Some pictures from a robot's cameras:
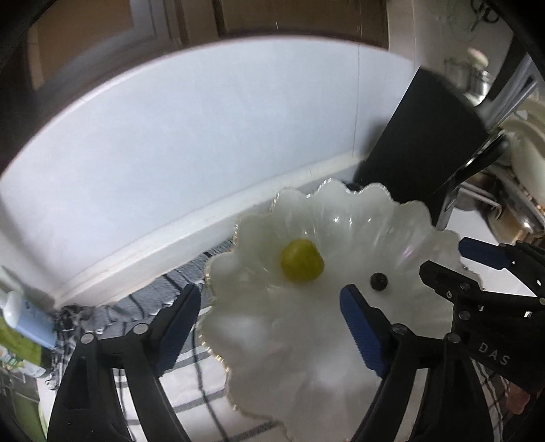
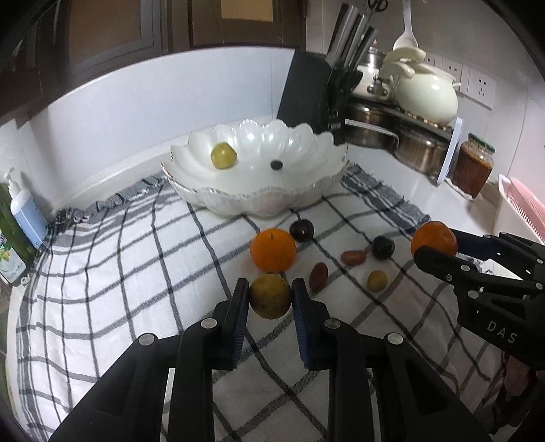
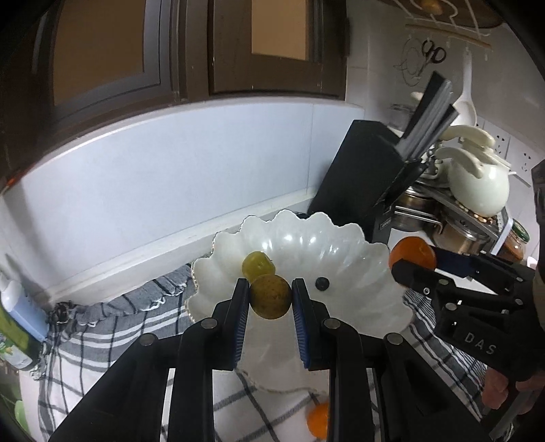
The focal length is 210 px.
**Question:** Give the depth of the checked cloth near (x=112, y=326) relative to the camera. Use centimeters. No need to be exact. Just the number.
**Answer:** 23

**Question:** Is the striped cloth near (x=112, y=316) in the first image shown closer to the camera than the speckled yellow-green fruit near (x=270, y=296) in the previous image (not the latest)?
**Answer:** Nope.

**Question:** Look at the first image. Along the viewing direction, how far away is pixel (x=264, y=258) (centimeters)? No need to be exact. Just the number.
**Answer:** 23

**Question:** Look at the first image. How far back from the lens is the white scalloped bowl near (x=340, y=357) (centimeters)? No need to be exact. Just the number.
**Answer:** 17

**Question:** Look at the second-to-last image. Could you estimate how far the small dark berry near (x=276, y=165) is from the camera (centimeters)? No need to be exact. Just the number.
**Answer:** 35

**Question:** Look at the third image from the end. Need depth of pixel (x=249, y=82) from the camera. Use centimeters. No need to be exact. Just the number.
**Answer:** 18

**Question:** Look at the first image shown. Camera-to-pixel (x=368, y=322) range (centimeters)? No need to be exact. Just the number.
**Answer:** 8

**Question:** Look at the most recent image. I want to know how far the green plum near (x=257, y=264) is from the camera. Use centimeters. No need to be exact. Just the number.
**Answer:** 29

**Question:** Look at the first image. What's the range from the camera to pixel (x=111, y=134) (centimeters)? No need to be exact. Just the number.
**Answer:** 14

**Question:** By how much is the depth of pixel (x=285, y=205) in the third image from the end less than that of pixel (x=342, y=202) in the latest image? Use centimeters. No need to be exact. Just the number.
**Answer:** 10

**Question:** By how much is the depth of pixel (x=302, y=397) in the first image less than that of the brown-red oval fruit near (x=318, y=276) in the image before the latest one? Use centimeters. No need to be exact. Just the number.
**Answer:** 6

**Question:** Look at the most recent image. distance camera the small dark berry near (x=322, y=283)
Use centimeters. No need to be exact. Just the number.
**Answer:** 30

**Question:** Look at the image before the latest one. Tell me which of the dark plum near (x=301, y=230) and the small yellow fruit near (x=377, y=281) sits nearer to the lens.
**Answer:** small yellow fruit

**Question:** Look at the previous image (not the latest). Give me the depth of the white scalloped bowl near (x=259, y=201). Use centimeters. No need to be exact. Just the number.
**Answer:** 22

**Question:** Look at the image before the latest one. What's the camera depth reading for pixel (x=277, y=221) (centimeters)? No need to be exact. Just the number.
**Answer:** 27

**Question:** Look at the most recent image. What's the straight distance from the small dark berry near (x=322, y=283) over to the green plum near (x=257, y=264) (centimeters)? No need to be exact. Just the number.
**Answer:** 10

